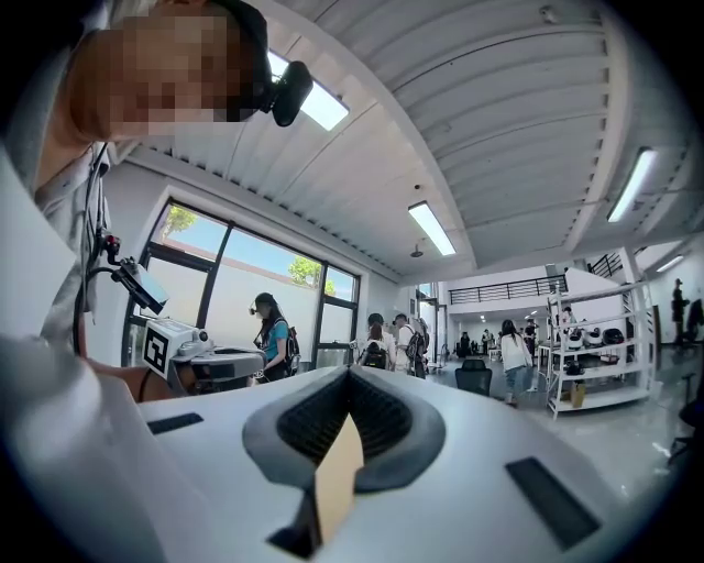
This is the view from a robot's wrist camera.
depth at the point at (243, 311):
7 feet
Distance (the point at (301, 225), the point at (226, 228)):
4 feet
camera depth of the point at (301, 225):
8 feet
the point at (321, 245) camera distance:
9 feet
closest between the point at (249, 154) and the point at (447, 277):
The point at (249, 154)
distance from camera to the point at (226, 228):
6 feet
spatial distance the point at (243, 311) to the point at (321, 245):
5 feet
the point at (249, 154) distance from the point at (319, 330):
9 feet
